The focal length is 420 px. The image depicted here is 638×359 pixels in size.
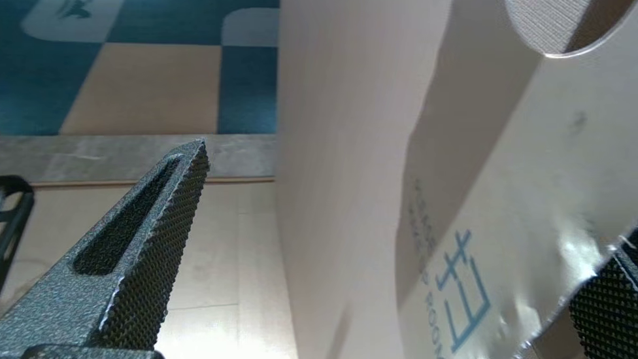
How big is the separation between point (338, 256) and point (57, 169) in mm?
1243

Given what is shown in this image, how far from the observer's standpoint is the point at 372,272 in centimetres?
36.2

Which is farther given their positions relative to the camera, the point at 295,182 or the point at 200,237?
the point at 200,237

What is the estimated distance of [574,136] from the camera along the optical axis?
0.220 ft

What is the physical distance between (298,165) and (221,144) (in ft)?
2.434

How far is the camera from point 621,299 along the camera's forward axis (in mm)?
76

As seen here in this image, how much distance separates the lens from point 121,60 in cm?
187.5

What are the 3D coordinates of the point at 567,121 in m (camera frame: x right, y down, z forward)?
(0.042, -0.010, 0.069)

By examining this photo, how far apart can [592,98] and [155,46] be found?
2.170m

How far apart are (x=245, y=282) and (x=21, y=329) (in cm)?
109.8

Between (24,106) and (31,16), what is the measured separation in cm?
81.9

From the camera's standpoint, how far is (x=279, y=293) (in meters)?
1.102

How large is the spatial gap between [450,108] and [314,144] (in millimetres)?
508

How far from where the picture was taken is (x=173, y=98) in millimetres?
1694

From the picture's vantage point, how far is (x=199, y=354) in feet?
3.244

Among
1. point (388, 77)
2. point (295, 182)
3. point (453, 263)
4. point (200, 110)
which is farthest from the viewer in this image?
point (200, 110)

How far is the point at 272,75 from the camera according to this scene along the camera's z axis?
185.5 cm

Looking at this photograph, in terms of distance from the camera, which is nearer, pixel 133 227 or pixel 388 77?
pixel 133 227

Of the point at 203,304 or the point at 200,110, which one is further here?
the point at 200,110

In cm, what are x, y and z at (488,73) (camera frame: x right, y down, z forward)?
(4.0, -2.5, 9.8)

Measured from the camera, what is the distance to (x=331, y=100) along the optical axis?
19.71 inches

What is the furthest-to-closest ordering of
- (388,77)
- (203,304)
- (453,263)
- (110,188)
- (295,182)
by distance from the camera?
(110,188) > (203,304) > (295,182) > (388,77) > (453,263)

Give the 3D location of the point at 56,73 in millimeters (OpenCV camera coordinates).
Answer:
(-1100, -445, 1783)
